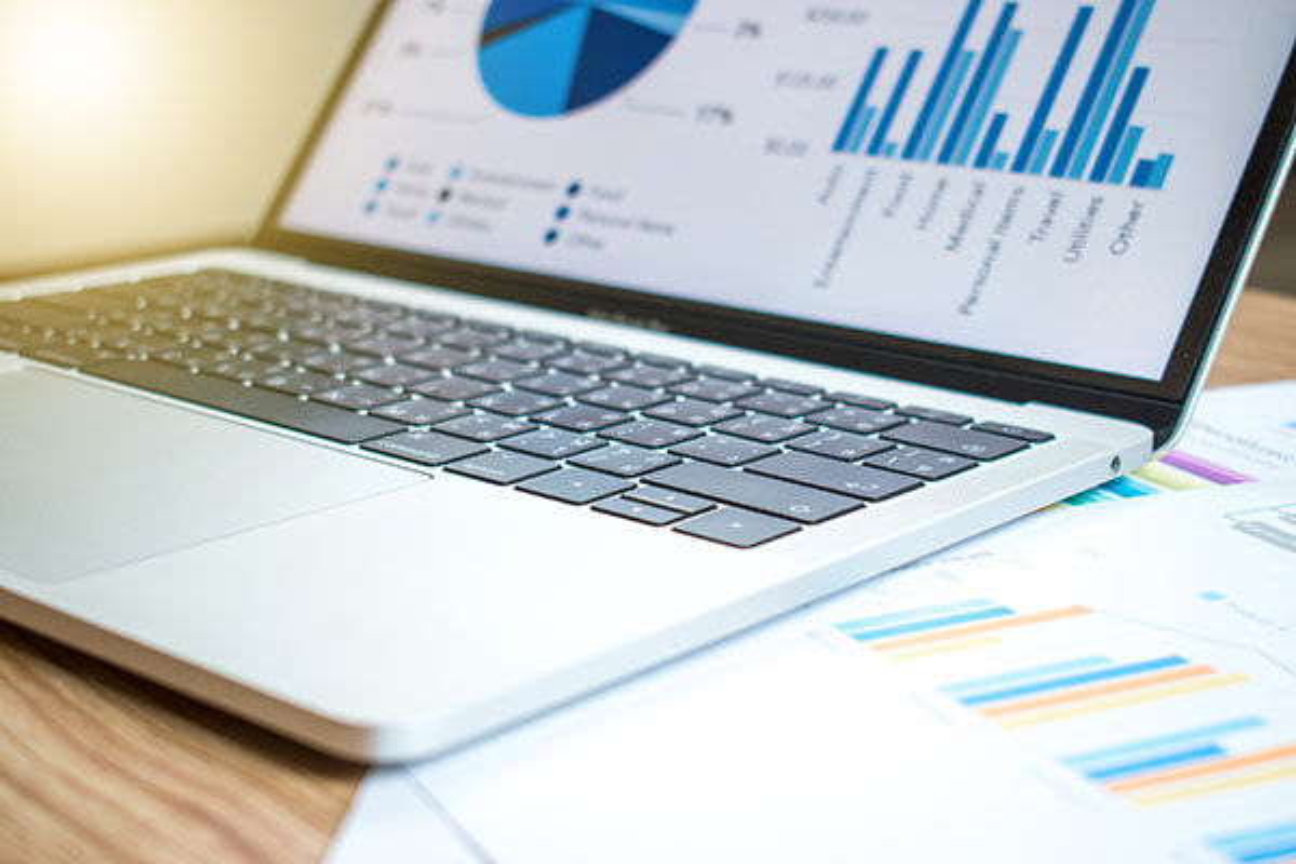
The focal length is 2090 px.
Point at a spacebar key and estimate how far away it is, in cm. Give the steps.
Location: (247, 400)
Endpoints: (85, 368), (402, 430)
Size in pixels = √((402 - 85)² + (430 - 368)²) = 323 px
Physical size ≈ 7.2 cm
Depth = focal length · physical size / size in pixels = 2090 · 7.2 / 323 = 46.6 cm
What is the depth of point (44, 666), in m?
0.36
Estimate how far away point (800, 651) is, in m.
0.36
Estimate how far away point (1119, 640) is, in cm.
36.6
